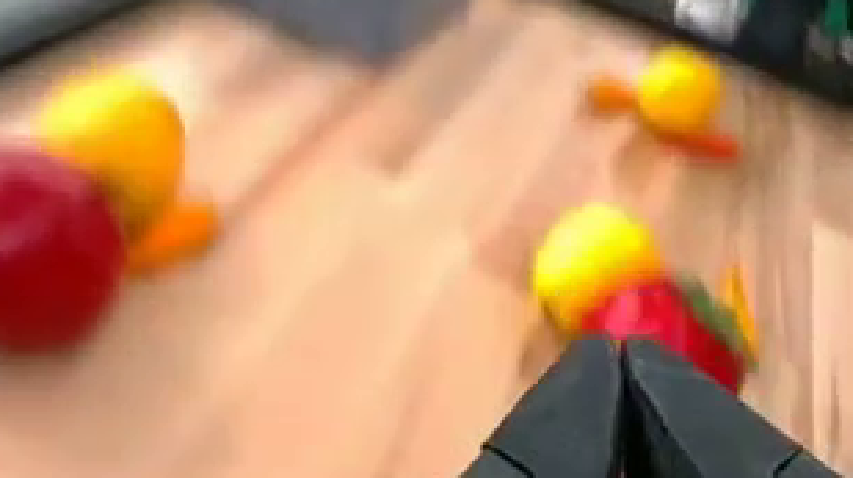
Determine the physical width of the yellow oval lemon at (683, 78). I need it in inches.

My estimate is 2.1 inches.

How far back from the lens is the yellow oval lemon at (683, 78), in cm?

Depth: 56.3 centimeters.

